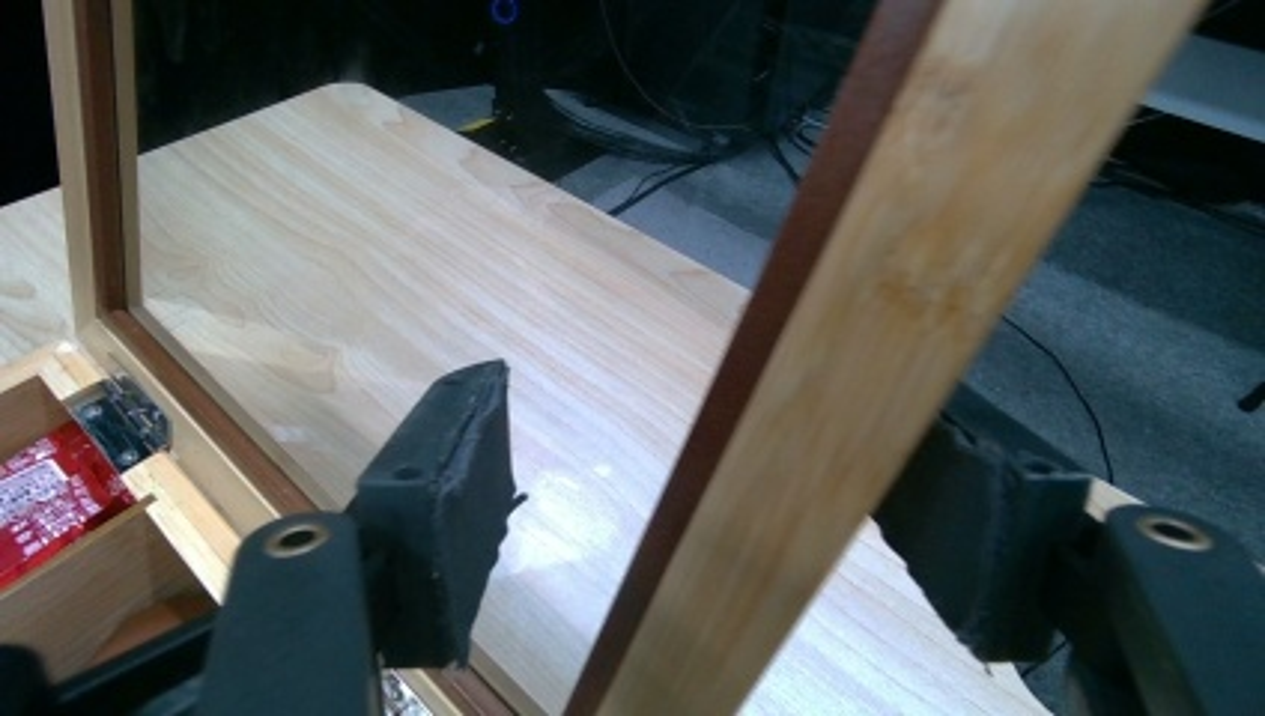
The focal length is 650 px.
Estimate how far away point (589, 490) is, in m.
0.264
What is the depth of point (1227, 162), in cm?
156.1
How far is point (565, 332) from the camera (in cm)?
32.2
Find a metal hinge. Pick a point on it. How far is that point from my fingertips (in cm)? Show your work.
Where the fingertips would meet: at (682, 395), depth: about 11.2 cm
Metal hinge: at (117, 410), depth: about 19.1 cm
Ahead = object depth - fingertip depth = 19.1 - 11.2 = 7.9 cm
Right of the fingertips: about -16.1 cm
Down from the fingertips: about 0.9 cm
Straight-line distance = sqrt(ahead^2 + right^2 + down^2) = sqrt(7.9^2 + (-16.1)^2 + 0.9^2) = 18.0 cm
